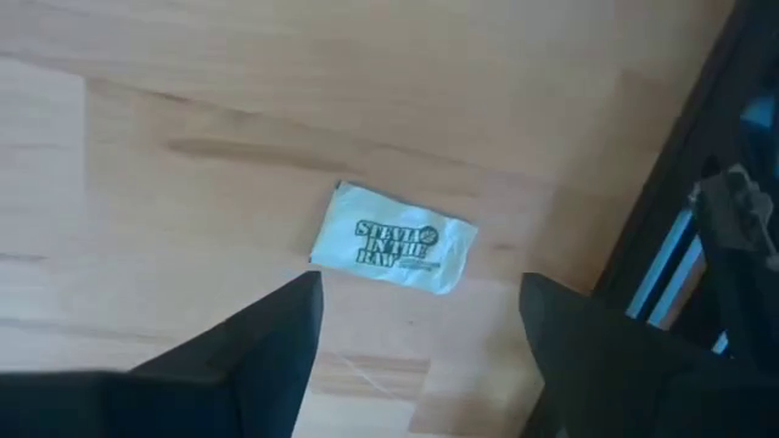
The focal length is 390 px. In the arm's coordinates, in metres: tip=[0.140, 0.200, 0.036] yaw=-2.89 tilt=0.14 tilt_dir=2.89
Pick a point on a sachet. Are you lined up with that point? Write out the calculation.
Sachet: at (392, 254)
Spot straight below the gripper: (405, 225)
Offset right in the image ≈ -0.005 m
Offset up in the image ≈ -0.012 m
Image right, in the arm's axes = (cos(yaw), sin(yaw)) = (cos(-2.89), sin(-2.89)) = (-0.969, -0.249)
Image up, in the arm's axes = (-sin(yaw), cos(yaw)) = (0.249, -0.969)
Move = offset right × image right + offset up × image up = -0.005 × (-0.969, -0.249) + (-0.012) × (0.249, -0.969) = (0.002, 0.013) m
New position = tip + move = (0.140, 0.200) + (0.002, 0.013) = (0.142, 0.213) m
Distance to move = √(0.002² + 0.013²) = 0.013 m
Lined up (within 0.02 m)? 0.013 < 0.02, so yes
